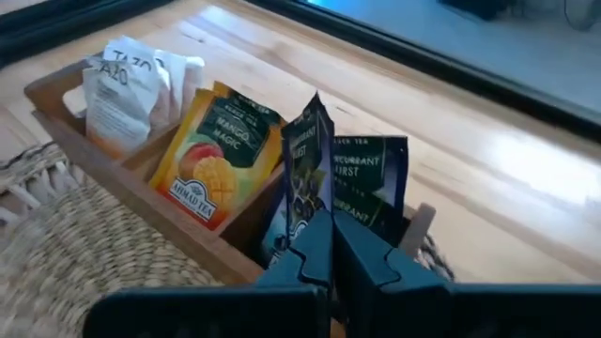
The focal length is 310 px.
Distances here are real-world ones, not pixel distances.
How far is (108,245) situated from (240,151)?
0.111 metres

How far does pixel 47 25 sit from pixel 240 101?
318 millimetres

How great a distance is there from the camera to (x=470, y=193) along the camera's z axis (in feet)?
0.743

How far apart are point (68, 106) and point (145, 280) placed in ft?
0.424

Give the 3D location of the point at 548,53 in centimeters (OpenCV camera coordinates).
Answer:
(145.6, -69.3, 178.8)

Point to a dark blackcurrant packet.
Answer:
[302,183]

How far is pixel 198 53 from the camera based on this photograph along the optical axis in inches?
14.37

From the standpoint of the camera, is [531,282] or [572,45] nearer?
[531,282]

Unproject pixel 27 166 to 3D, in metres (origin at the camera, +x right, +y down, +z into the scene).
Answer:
(-0.223, -0.002, 0.242)

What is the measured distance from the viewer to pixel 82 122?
8.17 inches

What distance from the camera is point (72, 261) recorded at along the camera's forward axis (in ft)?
0.633

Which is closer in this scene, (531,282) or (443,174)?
(531,282)

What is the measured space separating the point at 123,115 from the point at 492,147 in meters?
0.283

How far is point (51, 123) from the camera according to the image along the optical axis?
7.72 inches

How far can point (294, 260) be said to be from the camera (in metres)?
0.067

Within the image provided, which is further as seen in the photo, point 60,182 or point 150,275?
point 60,182

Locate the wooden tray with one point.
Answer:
[122, 183]

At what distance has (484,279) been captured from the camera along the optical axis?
0.598ft

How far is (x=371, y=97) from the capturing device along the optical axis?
30.4cm
